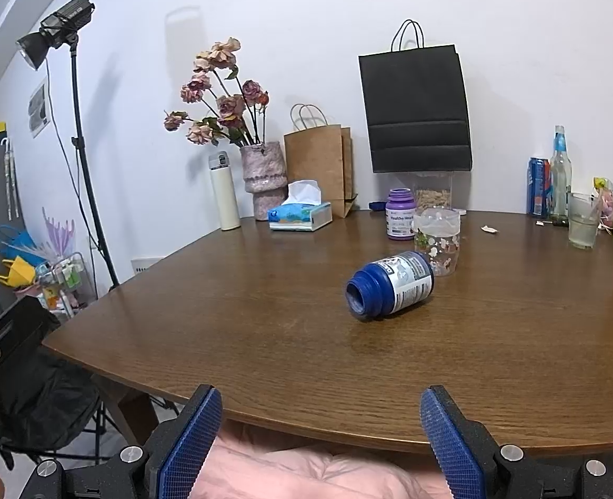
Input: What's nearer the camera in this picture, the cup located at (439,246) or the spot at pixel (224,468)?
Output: The nearer one is the spot at pixel (224,468).
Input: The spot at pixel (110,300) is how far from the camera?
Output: Maybe 579 mm.
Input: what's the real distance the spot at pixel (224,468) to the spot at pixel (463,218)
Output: It's about 764 mm.
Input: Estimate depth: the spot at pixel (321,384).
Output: 279 mm from the camera.
